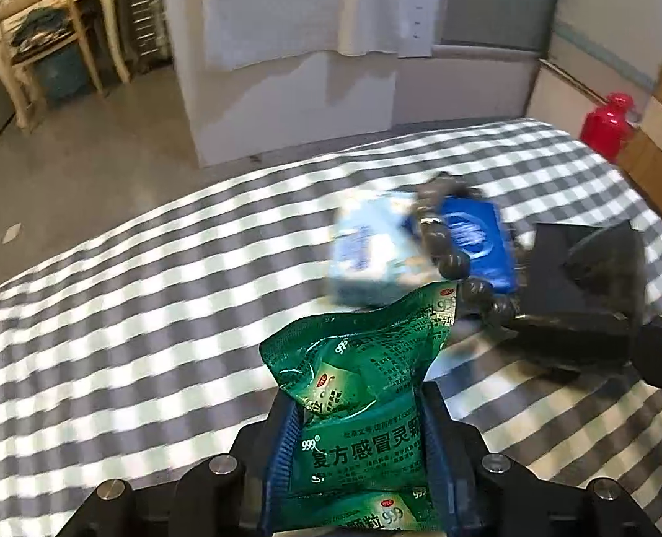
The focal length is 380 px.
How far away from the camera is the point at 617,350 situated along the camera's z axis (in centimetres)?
10.1

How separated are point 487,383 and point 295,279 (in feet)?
0.291

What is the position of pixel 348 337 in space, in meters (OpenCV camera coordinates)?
(0.005, 0.021, 0.113)

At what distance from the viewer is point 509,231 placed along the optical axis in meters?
0.177

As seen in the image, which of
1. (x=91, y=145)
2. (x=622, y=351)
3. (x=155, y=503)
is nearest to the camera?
(x=155, y=503)

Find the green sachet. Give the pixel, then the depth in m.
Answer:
[364,417], 0.094 m

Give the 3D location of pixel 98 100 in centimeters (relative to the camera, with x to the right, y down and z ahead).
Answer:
(-120.9, -88.8, 157.1)

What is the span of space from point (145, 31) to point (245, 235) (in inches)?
82.60

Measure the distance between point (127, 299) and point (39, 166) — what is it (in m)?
1.634

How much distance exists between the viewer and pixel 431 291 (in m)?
0.124

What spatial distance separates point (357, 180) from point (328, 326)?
4.18 inches

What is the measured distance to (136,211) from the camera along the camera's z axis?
98.2 cm

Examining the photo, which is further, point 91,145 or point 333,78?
point 91,145

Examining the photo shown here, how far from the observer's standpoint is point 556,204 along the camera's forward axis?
191 millimetres

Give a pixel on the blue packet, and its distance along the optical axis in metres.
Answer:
[476, 238], 0.147 metres

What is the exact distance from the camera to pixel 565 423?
0.116 metres

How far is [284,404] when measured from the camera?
10.1 centimetres

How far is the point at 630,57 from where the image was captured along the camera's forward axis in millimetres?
728

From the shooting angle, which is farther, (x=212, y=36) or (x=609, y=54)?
(x=609, y=54)
